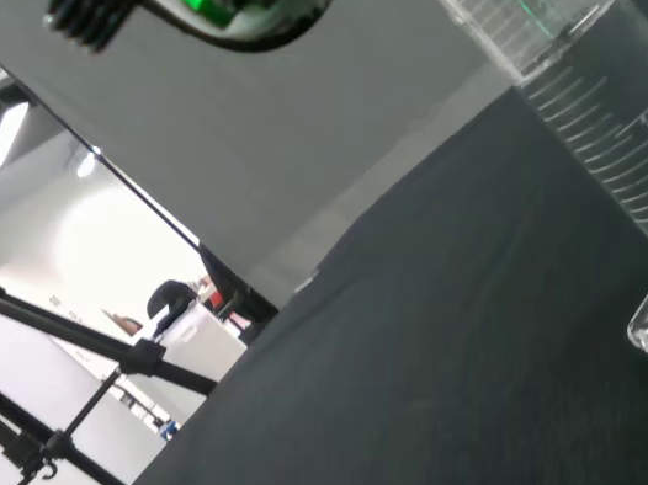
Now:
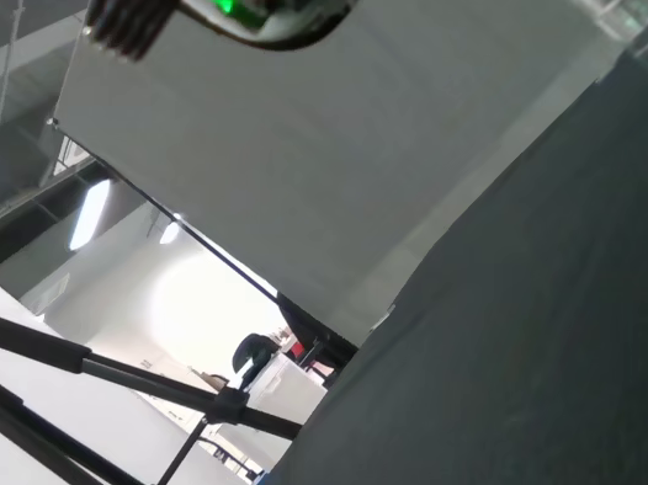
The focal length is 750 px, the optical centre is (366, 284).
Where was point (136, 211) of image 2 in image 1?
[53, 139]
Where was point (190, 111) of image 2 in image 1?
[122, 47]
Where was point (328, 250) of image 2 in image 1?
[255, 205]
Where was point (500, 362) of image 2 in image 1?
[410, 354]
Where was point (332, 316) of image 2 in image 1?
[253, 271]
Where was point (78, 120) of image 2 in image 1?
[4, 44]
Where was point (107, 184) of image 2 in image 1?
[25, 107]
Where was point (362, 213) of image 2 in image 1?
[293, 172]
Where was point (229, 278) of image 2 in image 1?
[149, 220]
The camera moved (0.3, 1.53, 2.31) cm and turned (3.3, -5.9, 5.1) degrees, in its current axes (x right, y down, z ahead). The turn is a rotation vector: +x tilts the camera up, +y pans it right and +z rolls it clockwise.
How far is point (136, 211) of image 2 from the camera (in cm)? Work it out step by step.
Same point in image 1: (53, 139)
Lens distortion: small
Corrected for the turn = (53, 139) rotated by (-3.3, 5.9, -5.1) degrees = (133, 211)
Shift in x = 133 - 136 = -3 px, too small to triangulate
Depth by eye: about 659.4 cm
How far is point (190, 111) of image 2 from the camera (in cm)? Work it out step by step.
Same point in image 1: (122, 47)
Lens distortion: small
Corrected for the turn = (122, 47) rotated by (-3.3, 5.9, -5.1) degrees = (191, 118)
Shift in y = 118 - 111 = 7 px, too small to triangulate
Depth by eye: about 197.7 cm
